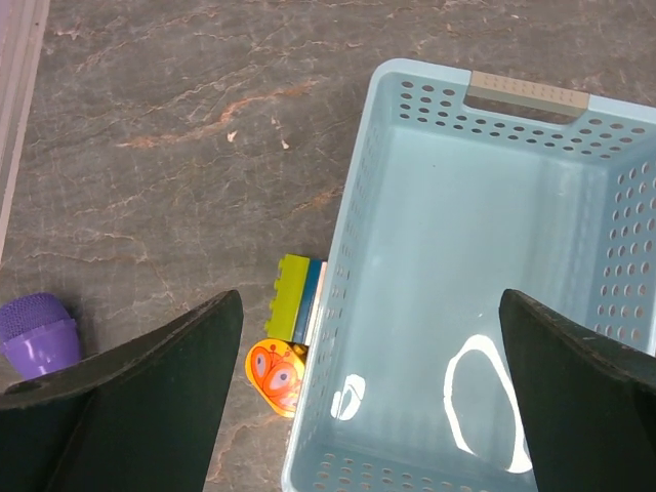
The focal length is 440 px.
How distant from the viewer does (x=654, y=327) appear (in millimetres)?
251

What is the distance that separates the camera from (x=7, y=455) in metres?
0.059

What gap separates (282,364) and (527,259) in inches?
8.24

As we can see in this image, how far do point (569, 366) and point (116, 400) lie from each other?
9.0 centimetres

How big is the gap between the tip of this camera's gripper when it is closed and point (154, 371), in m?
0.074

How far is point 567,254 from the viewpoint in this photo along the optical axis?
1.119 ft

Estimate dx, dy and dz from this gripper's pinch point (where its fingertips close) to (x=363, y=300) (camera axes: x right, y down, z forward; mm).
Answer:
(14, 25, 209)

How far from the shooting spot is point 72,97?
41.7 cm

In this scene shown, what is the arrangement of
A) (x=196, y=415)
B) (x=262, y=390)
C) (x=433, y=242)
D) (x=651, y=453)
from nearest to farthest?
(x=651, y=453) < (x=196, y=415) < (x=262, y=390) < (x=433, y=242)

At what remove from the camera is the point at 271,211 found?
380mm

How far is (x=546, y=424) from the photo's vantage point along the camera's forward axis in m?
0.104

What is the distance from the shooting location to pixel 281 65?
396mm

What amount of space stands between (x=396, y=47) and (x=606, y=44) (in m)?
0.185

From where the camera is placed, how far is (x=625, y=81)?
1.166 feet

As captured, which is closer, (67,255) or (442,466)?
(442,466)

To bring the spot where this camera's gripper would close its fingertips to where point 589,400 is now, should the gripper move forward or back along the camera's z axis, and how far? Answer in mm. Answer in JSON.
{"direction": "back", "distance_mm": 66}

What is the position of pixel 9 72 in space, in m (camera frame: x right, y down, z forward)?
(-0.283, -0.155, 0.427)

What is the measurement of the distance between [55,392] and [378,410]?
30.1 cm

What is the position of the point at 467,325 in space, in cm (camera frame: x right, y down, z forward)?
(11.2, 6.4, 34.4)

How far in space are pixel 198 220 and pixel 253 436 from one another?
0.181 metres

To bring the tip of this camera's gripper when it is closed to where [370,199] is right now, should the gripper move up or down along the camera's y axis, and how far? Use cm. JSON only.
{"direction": "up", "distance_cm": 5.7}

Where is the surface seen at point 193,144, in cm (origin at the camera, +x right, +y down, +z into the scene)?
(-11.5, -8.8, 39.7)

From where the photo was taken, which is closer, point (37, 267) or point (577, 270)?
point (577, 270)

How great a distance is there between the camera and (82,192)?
1.323 feet

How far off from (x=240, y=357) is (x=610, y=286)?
293 mm

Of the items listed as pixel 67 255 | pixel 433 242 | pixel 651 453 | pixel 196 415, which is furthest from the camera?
pixel 67 255

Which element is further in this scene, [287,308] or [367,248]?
[367,248]
